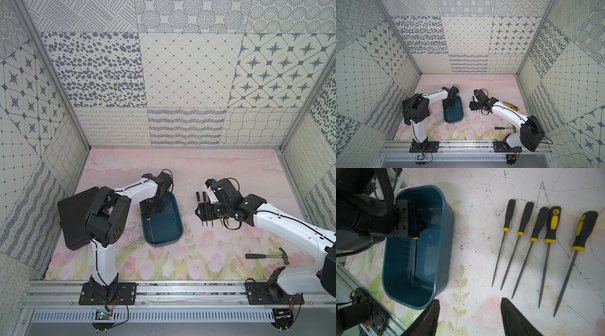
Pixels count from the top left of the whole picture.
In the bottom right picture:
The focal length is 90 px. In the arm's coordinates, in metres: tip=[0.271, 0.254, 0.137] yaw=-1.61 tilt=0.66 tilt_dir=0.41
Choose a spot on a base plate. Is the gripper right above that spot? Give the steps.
Base plate: at (374, 307)
Spot straight below the gripper: (487, 281)
Gap right in the picture: about -0.389 m
Gap up in the picture: about -0.109 m
Picture right, in the arm's axes = (cos(yaw), sin(yaw)) = (cos(-1.61), sin(-1.61)) = (-0.039, -0.999)
Picture up, in the arm's axes = (-sin(yaw), cos(yaw)) = (0.999, -0.039)
Move = gap right * picture right + gap up * picture up = -0.389 * (-0.039, -0.999) + (-0.109) * (0.999, -0.039) = (-0.094, 0.393) m
Goal = tip + move = (0.271, 0.254) + (-0.094, 0.393) = (0.177, 0.647) m
Length of the move = sqrt((-0.094)^2 + 0.393^2) = 0.404 m
Lined up (within 0.02 m)? 0.404 >= 0.02, so no
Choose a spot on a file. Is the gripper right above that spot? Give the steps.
File: at (414, 258)
Spot straight below the gripper: (487, 281)
Gap right in the picture: about -0.215 m
Gap up in the picture: about 0.050 m
Picture right, in the arm's axes = (cos(yaw), sin(yaw)) = (cos(-1.61), sin(-1.61)) = (-0.039, -0.999)
Picture up, in the arm's axes = (-sin(yaw), cos(yaw)) = (0.999, -0.039)
Move = gap right * picture right + gap up * picture up = -0.215 * (-0.039, -0.999) + 0.050 * (0.999, -0.039) = (0.058, 0.213) m
Goal = tip + move = (0.271, 0.254) + (0.058, 0.213) = (0.329, 0.467) m
Length of the move = sqrt(0.058^2 + 0.213^2) = 0.221 m
Lined up (within 0.02 m)? 0.221 >= 0.02, so no
